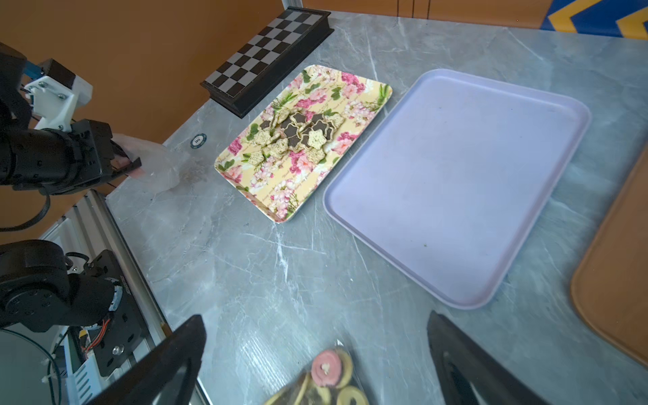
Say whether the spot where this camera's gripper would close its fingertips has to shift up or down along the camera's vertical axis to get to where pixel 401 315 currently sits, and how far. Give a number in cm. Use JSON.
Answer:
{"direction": "down", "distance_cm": 6.9}

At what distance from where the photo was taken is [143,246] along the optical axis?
0.40 meters

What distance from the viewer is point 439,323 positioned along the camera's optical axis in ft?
0.29

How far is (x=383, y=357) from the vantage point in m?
0.23

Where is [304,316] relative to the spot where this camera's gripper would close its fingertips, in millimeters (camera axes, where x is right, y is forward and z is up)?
(-16, 180, -84)

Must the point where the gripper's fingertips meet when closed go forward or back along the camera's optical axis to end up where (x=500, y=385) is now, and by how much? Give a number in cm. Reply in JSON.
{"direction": "back", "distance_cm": 3.5}

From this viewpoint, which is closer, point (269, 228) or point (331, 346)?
point (331, 346)

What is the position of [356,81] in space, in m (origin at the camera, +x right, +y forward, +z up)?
(0.077, 0.434, 0.206)

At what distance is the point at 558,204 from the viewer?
25.4 cm

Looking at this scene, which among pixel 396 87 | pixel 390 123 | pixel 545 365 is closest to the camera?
pixel 545 365

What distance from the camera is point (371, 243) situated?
29.0 centimetres

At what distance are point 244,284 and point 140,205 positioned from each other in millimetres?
306

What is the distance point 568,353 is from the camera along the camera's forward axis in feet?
0.66

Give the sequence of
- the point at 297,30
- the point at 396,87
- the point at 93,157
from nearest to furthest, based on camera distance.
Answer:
the point at 93,157 → the point at 396,87 → the point at 297,30

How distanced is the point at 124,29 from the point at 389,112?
56.1 centimetres

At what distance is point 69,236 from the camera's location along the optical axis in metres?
0.48

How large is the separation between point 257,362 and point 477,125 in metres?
0.41

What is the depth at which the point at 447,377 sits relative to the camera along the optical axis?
83 millimetres

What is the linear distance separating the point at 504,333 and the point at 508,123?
252 mm

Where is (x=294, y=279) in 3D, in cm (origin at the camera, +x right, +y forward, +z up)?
(-3.0, 30.0, -10.1)

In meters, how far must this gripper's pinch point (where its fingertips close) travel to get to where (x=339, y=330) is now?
0.19

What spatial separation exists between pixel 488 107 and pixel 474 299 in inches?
10.20

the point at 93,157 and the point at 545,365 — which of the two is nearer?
the point at 545,365

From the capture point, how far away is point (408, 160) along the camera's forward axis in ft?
1.09

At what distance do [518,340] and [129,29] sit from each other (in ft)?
2.56

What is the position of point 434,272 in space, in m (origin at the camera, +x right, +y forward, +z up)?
(0.133, 0.255, -0.079)

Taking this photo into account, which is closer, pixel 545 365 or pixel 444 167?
pixel 545 365
